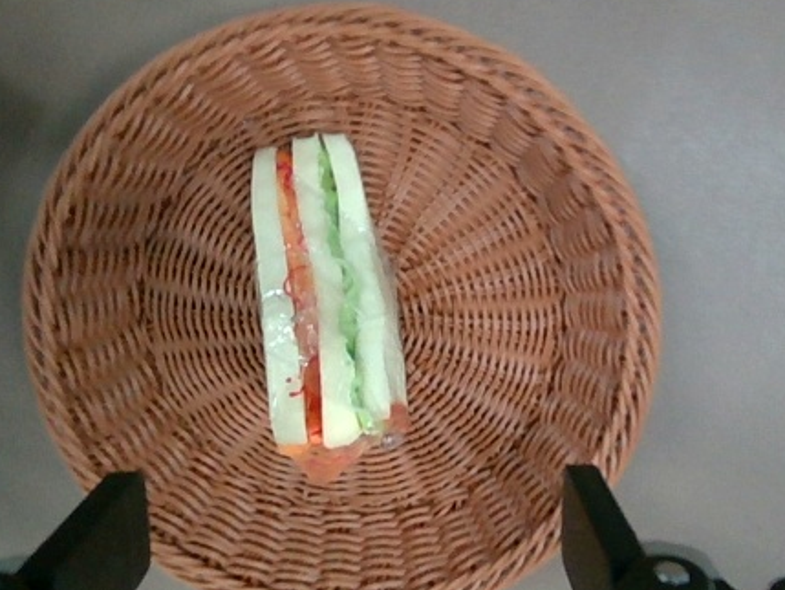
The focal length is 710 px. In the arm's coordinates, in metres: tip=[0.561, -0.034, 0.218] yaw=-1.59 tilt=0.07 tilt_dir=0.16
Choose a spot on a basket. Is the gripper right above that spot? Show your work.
Basket: pixel (557, 347)
Where the gripper would land: (432, 310)
Offset right in the image ≈ 0.064 m
Offset up in the image ≈ -0.022 m
Image right, in the arm's axes = (cos(yaw), sin(yaw)) = (cos(-1.59), sin(-1.59)) = (-0.019, -1.000)
Image up, in the arm's axes = (-sin(yaw), cos(yaw)) = (1.000, -0.019)
Move = offset right × image right + offset up × image up = 0.064 × (-0.019, -1.000) + (-0.022) × (1.000, -0.019) = (-0.023, -0.064) m
New position = tip + move = (0.561, -0.034) + (-0.023, -0.064) = (0.538, -0.098) m
Length of the move = √((-0.023)² + (-0.064)²) = 0.068 m
Lined up (within 0.02 m)? 0.068 ≥ 0.02, so no
